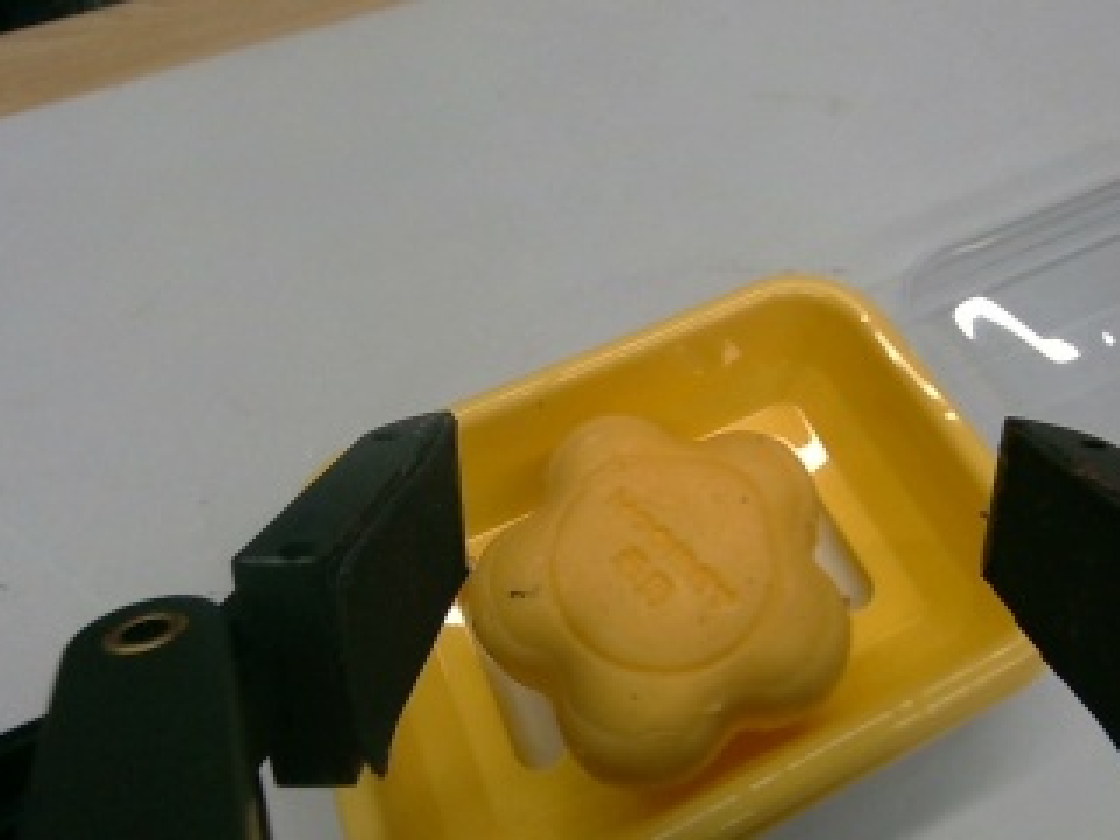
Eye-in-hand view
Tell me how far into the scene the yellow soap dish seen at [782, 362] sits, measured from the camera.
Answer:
17.5 centimeters
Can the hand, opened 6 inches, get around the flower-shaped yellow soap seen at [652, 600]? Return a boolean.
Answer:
True
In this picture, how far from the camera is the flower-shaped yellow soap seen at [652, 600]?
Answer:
12.1 centimeters
